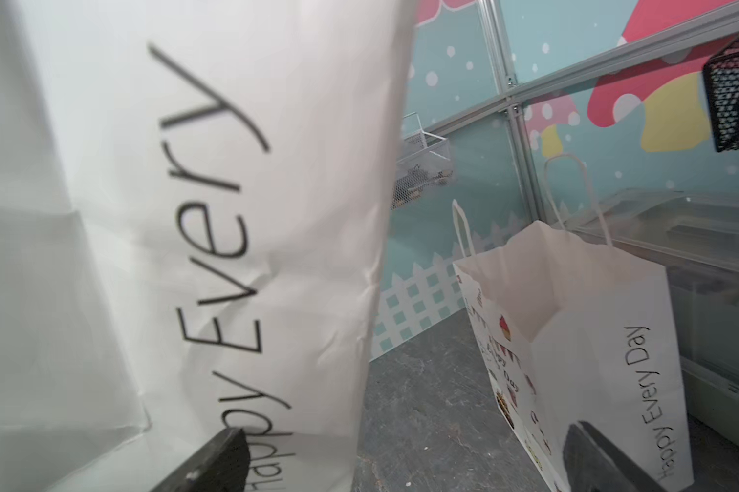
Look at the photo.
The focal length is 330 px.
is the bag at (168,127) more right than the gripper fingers No.
